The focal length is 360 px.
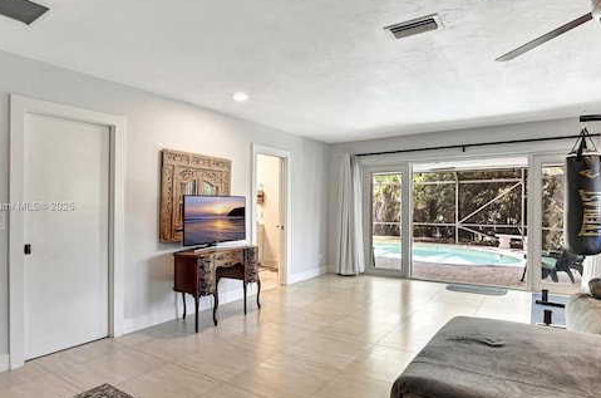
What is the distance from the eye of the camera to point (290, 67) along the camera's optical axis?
3.18 meters

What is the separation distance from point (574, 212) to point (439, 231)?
23.2 feet

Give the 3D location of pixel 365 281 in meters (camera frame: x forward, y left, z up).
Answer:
(6.08, -1.13, -1.43)

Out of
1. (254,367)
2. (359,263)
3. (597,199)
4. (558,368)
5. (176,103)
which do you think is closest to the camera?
(558,368)

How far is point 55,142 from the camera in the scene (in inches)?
129

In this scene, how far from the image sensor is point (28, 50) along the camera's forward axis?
2.93 meters

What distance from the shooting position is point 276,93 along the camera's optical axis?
3.92 meters

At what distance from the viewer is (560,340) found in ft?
6.16

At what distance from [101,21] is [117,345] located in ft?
8.94

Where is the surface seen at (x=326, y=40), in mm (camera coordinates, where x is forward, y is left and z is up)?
(2653, -198, 1159)

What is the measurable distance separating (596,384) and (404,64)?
256 centimetres

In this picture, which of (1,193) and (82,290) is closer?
(1,193)

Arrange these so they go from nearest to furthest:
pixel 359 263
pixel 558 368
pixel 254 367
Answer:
pixel 558 368 < pixel 254 367 < pixel 359 263

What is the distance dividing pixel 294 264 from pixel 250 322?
214 centimetres

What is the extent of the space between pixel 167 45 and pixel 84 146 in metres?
1.39

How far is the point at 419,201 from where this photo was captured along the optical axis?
1048 centimetres

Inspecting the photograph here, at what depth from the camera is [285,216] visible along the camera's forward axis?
5912 millimetres

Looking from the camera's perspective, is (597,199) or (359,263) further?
(359,263)

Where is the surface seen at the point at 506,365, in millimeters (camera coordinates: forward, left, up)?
(1619, -965, -782)

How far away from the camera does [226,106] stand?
14.5 ft

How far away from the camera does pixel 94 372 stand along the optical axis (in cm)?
284

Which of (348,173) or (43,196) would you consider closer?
(43,196)

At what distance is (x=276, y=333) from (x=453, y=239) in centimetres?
800
